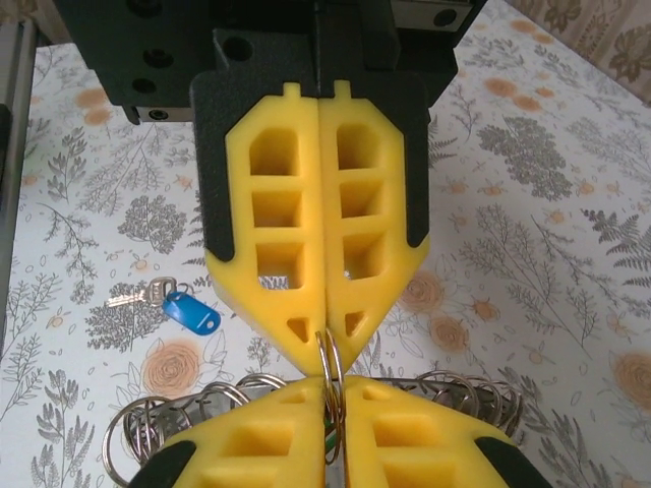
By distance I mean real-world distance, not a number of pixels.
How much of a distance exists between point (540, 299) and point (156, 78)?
0.32 m

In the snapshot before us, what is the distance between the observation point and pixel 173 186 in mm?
383

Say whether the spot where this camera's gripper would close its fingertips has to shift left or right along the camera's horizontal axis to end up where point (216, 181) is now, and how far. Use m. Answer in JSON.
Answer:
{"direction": "left", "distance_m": 0.024}

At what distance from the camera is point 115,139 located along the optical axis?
16.57 inches

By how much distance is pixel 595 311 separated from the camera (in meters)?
0.32

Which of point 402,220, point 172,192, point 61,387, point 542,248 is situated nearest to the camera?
point 402,220

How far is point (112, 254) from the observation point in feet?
1.10

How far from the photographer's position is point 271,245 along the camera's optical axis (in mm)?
86

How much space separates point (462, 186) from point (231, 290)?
1.153ft

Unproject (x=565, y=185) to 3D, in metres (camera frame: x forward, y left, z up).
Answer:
(0.398, -0.239, 0.059)

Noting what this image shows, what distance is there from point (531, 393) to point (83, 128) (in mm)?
496

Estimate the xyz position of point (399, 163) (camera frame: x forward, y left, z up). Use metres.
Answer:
(0.090, -0.016, 0.018)

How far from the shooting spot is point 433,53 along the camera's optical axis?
123mm

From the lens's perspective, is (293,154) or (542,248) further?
(542,248)

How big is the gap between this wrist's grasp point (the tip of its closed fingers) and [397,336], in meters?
0.21

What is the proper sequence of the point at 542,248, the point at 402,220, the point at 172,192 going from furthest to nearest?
the point at 172,192
the point at 542,248
the point at 402,220

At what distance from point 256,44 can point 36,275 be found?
1.086 ft

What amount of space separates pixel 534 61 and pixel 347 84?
1.870ft

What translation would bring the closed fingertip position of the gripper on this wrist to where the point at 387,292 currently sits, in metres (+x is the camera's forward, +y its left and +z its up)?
(0.000, -0.013, 0.024)

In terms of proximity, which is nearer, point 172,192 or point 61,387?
point 61,387

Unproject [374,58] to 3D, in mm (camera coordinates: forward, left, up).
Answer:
(91, -11, 43)

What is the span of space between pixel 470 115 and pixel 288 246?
438mm

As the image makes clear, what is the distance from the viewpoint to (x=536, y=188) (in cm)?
39.4

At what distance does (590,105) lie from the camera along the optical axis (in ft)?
1.58

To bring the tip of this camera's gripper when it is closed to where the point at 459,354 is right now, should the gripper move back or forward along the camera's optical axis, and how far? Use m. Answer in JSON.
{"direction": "forward", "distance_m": 0.198}

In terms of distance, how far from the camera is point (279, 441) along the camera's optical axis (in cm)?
7.1

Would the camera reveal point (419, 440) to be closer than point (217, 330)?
Yes
